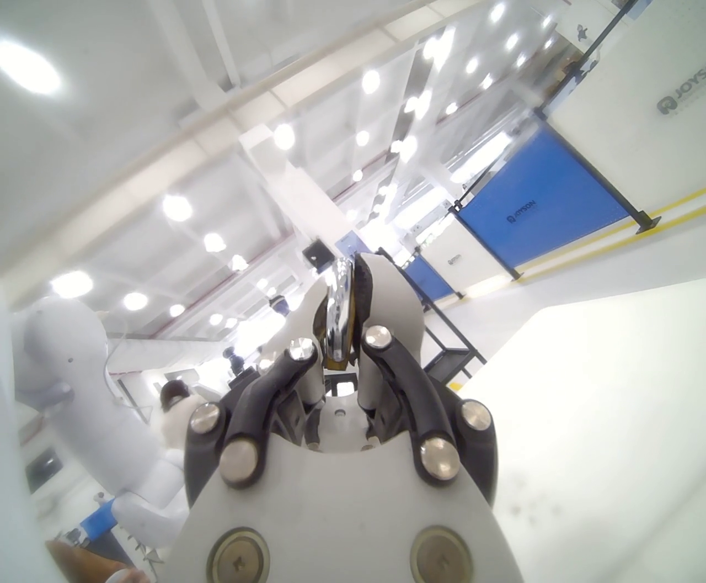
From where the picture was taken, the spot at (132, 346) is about 3.63 meters away.
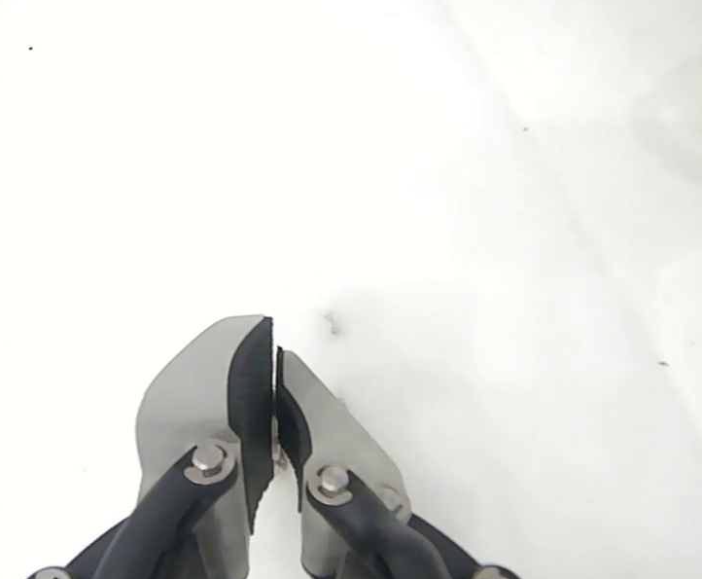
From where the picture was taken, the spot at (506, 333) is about 0.15 meters away.
